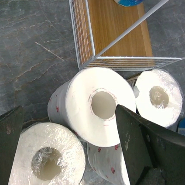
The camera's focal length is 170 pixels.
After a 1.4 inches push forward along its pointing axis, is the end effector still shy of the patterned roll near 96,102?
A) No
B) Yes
B)
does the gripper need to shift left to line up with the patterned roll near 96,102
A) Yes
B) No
B)
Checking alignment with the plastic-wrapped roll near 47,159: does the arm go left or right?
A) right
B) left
B)
